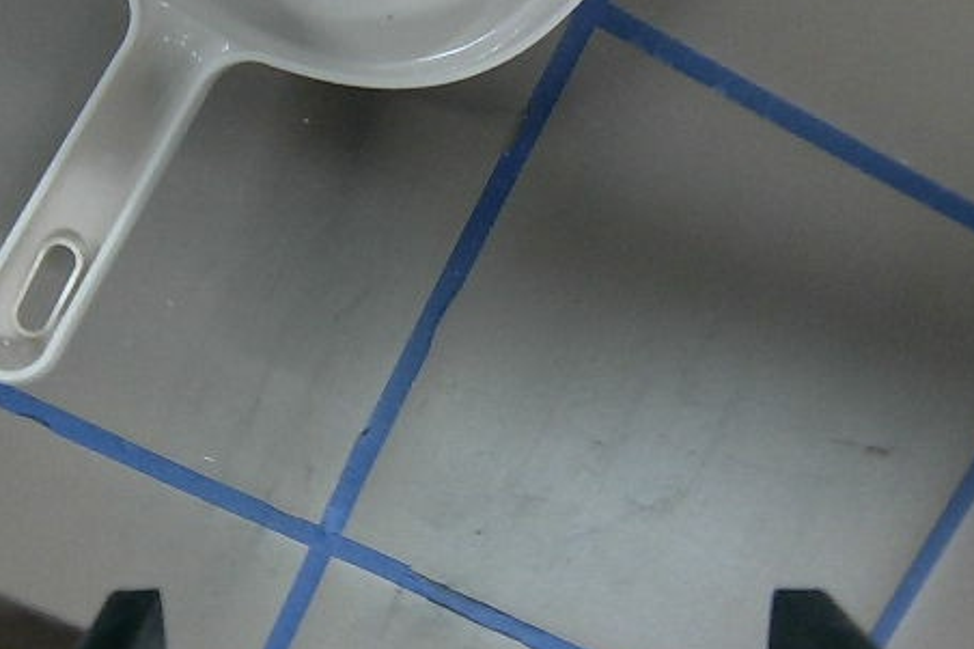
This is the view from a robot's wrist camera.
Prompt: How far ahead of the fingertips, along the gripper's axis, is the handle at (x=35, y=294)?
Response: 19.7 centimeters

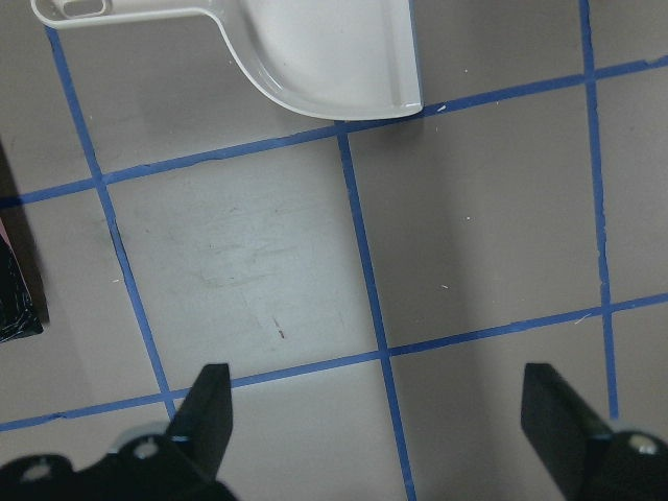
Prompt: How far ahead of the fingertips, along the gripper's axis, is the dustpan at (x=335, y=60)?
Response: 32.1 centimeters

